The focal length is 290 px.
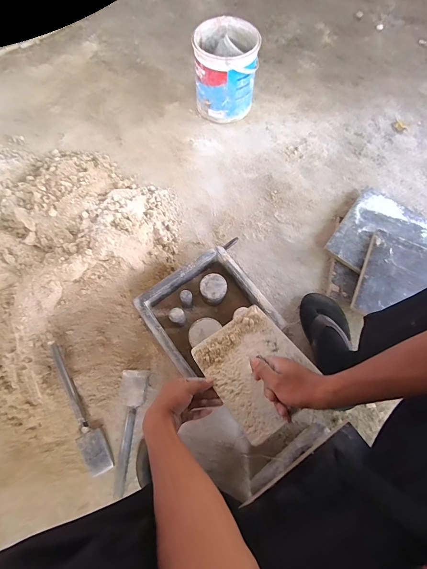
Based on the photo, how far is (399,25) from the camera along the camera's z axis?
1072 millimetres

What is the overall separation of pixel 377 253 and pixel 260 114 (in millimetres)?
560

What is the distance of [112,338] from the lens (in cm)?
73.0

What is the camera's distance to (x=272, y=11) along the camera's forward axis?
110.5cm

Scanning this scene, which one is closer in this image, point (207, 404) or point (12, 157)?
point (207, 404)

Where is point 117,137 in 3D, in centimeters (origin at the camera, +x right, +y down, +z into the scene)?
(-29.9, -46.1, 92.1)

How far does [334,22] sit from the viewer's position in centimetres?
108.3

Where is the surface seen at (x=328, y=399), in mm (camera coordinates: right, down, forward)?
(156, 156, 400)

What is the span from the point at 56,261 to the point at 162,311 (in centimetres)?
27.6

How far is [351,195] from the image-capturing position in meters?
0.85

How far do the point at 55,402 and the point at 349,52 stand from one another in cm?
141.6

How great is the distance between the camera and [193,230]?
0.83 metres

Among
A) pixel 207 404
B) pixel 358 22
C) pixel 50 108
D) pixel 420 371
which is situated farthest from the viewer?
pixel 358 22

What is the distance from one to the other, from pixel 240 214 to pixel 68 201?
0.46 meters

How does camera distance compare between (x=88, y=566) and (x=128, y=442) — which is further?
(x=128, y=442)

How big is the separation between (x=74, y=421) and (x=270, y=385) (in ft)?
1.57

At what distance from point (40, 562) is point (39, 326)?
0.55 meters

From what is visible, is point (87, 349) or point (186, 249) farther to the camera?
point (186, 249)

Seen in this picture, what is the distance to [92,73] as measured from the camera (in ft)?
3.30

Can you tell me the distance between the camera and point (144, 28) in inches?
42.20

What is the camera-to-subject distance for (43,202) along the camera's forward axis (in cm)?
77.2

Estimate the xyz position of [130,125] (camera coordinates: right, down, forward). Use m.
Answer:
(-0.260, -0.502, 0.927)

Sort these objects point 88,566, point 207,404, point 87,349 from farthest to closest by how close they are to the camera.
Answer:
1. point 87,349
2. point 207,404
3. point 88,566
